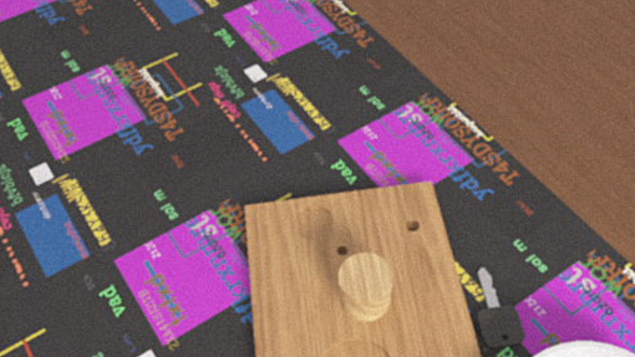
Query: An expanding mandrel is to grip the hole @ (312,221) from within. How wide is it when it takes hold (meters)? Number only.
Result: 0.029
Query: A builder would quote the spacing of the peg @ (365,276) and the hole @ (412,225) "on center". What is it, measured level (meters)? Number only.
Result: 0.065
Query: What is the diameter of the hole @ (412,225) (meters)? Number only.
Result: 0.009
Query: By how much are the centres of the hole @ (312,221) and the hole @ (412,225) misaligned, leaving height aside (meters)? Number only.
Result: 0.070
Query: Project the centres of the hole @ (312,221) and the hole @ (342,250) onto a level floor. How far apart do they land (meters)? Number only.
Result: 0.032
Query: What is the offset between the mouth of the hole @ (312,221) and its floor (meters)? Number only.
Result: 0.003
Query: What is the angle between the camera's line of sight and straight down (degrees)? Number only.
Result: 38
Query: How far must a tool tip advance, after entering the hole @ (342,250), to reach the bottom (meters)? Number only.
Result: 0.007
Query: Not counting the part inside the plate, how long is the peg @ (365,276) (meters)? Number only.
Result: 0.030
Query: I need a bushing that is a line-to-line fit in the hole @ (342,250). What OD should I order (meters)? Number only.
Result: 0.008
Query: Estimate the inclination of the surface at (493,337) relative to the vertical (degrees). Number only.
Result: 89
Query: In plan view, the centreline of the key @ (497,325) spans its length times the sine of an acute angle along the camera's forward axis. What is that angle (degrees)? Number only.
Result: 83
